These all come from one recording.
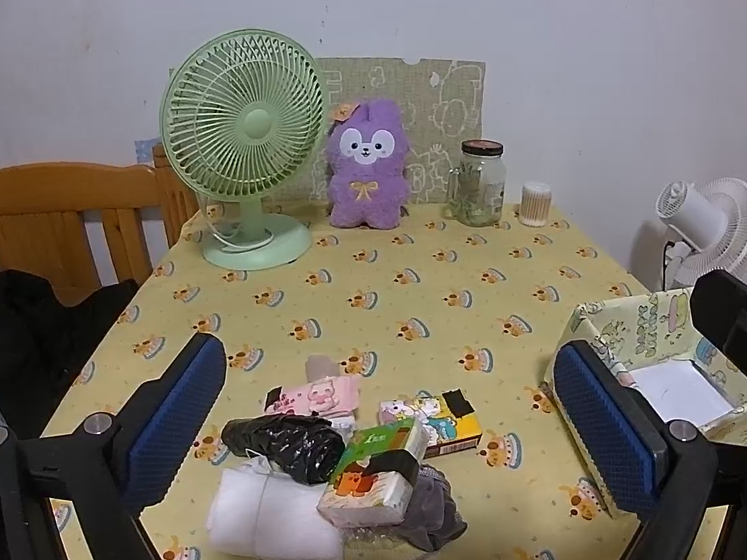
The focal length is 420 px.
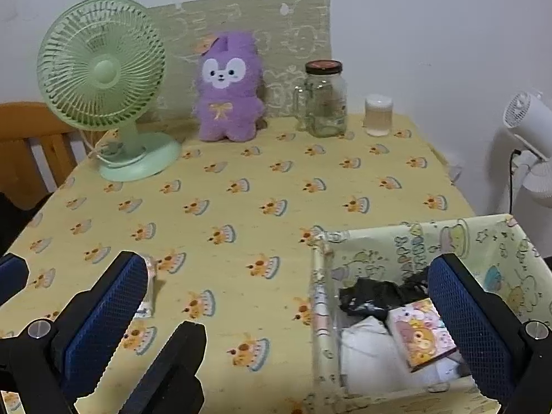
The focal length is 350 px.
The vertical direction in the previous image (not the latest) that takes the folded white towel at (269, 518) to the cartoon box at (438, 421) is up.
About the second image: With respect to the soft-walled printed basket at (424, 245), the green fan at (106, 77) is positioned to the left in the frame.
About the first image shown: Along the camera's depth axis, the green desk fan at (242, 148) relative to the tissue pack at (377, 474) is farther.
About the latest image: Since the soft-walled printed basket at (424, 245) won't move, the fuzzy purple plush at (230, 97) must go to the right in the image to meet it.
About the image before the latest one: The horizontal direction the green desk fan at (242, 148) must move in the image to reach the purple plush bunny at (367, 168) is right.
